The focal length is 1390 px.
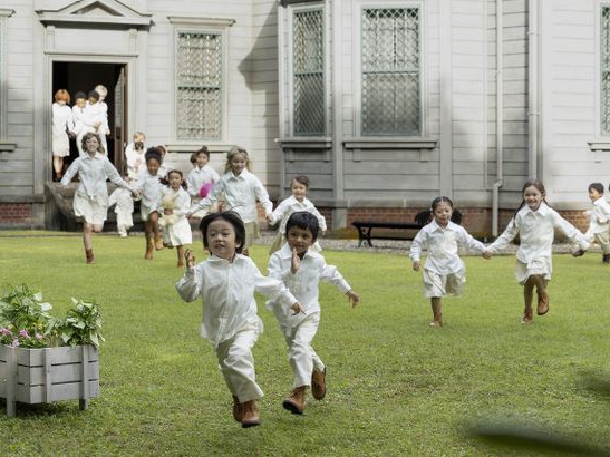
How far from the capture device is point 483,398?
8182 millimetres

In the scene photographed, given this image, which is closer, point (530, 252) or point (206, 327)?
point (206, 327)

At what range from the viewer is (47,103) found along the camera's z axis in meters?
25.4

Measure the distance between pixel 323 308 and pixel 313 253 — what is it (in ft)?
16.8

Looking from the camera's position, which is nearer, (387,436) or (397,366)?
(387,436)

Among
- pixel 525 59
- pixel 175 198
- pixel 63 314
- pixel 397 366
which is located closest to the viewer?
pixel 397 366

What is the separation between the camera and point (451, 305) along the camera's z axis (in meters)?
13.8

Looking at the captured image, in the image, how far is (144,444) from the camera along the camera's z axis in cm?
687

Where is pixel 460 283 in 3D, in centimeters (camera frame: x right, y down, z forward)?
(138, 49, 1235)

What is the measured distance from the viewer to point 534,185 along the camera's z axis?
12949 millimetres

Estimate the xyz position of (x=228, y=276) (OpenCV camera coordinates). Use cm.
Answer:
(-40, 25, 727)

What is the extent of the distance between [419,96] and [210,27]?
4727 millimetres

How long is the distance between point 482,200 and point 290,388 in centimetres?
1580

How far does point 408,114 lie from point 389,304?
10.5 meters

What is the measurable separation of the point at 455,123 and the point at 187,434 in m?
17.3

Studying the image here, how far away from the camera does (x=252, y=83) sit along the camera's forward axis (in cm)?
2647

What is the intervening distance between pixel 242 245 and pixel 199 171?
14240 millimetres

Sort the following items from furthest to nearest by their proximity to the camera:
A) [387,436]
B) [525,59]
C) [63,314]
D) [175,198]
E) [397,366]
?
[525,59] → [175,198] → [63,314] → [397,366] → [387,436]

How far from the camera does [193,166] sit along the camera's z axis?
84.1 ft

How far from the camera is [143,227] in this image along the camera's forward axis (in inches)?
998

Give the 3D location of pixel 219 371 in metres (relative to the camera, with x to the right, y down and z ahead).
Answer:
(-0.58, 0.96, 9.32)

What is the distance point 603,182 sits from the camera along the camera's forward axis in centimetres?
2366

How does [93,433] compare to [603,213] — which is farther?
[603,213]
